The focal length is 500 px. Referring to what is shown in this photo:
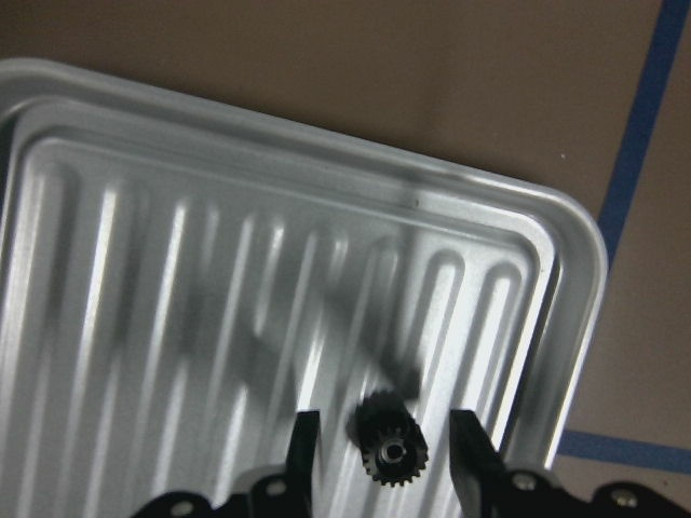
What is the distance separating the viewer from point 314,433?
5.57 inches

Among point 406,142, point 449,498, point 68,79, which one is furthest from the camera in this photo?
point 449,498

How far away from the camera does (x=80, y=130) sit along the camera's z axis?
0.144 metres

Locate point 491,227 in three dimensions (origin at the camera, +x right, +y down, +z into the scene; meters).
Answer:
(0.047, -0.011, 0.165)

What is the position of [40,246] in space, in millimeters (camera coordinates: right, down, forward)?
(-91, -4, 148)

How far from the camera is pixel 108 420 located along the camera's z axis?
15.9 centimetres

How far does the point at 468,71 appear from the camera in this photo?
0.517ft

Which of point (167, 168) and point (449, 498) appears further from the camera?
point (449, 498)

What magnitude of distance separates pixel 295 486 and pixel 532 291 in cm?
10.3

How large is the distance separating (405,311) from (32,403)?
0.395 feet

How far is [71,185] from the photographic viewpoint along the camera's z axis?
14.6 centimetres

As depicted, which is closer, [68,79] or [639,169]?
[68,79]

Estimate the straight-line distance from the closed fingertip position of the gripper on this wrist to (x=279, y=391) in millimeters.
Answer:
37

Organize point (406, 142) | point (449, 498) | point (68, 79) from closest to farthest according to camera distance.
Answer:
point (68, 79) → point (406, 142) → point (449, 498)

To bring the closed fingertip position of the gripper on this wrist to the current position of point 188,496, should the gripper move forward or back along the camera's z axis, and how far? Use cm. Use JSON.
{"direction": "back", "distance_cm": 5.4}

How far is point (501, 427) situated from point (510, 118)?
10.7cm

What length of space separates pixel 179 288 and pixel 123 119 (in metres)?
0.052

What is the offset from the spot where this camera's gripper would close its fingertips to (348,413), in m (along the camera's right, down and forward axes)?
(-0.012, -0.005, 0.009)

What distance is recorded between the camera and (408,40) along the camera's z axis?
0.504ft

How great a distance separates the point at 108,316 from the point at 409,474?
10.6cm

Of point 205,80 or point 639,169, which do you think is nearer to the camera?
point 205,80

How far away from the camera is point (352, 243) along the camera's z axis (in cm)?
16.0

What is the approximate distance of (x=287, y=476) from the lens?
117mm

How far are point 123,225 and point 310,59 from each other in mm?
75

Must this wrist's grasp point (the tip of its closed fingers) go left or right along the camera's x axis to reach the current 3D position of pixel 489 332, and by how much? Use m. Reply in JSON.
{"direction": "right", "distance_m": 0.037}

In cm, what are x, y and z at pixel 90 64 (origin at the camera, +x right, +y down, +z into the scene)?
(-7.4, -5.6, 14.3)

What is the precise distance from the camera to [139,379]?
15.9 centimetres
